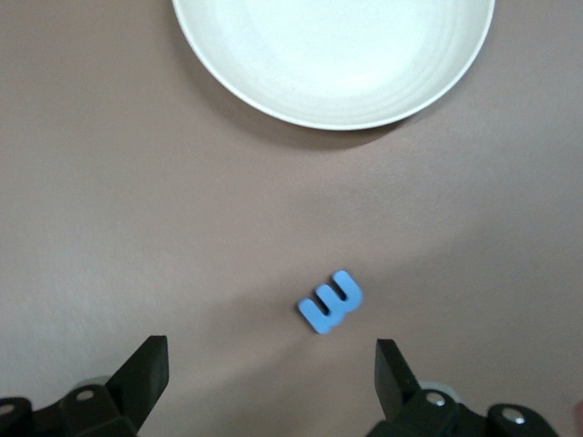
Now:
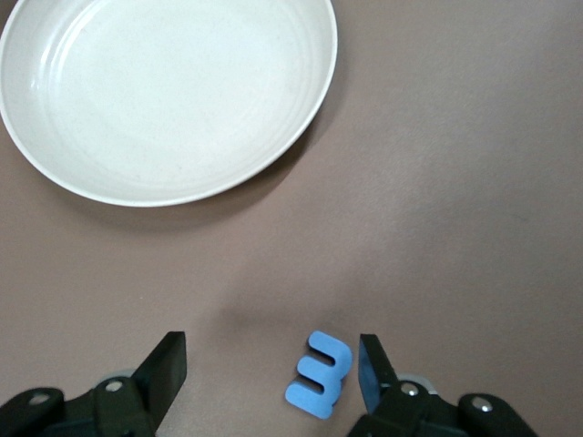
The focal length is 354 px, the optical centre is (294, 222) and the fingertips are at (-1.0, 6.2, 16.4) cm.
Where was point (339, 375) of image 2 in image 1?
[346, 309]
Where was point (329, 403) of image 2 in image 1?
[329, 325]
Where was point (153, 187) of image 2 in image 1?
[265, 93]
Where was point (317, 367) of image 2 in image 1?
[332, 297]
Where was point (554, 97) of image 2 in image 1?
out of view
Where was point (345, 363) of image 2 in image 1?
[354, 303]
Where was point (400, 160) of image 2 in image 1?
[469, 173]
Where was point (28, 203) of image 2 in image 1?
[153, 52]
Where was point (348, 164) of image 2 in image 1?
[428, 155]
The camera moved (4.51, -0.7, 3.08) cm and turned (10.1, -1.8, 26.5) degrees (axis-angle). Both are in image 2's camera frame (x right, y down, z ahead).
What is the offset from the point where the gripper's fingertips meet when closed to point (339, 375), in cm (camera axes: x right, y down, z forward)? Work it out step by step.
Same point in image 1: (346, 309)
Lens distortion: small
With the camera's turn undone = (346, 309) rotated by (-10.1, 1.8, -26.5) degrees = (410, 339)
Shift in x = 410 - 339 = 71 px
Pixels from centre = 410 - 294 = 116 px
Depth = (focal length · move right - pixels from centre · move ahead) / shift = (354 · 4.51 - 116 · 3.08) / 71 = (1596.54 - 357.28) / 71 = 1239.26 / 71 = 17.5 cm
Right of the camera = (x - centre x) · depth / focal length = (339 - 294) · 17.5 / 354 = 2.2 cm
Down from the camera = (y - centre y) · depth / focal length = (375 - 222) · 17.5 / 354 = 7.6 cm
Offset = (right, down, depth) - fingertips = (2.2, 7.6, 17.5) - (-1.0, 6.2, 16.4) = (3.2, 1.4, 1.1) cm
Is that point where the fingertips would close? maybe
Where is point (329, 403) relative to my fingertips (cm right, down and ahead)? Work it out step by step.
Same point in image 1: (329, 325)
Lens distortion: small
With the camera's turn undone = (329, 325) rotated by (-10.1, 1.8, -26.5) degrees = (403, 364)
Shift in x = 403 - 329 = 74 px
Pixels from centre = 403 - 294 = 109 px
Depth = (focal length · move right - pixels from centre · move ahead) / shift = (354 · 4.51 - 109 · 3.08) / 74 = (1596.54 - 335.72) / 74 = 1260.82 / 74 = 17.0 cm
Right of the camera = (x - centre x) · depth / focal length = (329 - 294) · 17.0 / 354 = 1.7 cm
Down from the camera = (y - centre y) · depth / focal length = (403 - 222) · 17.0 / 354 = 8.7 cm
Offset = (right, down, depth) - fingertips = (1.7, 8.7, 17.0) - (-1.0, 6.2, 16.4) = (2.7, 2.5, 0.6) cm
Is that point where the fingertips would close? no
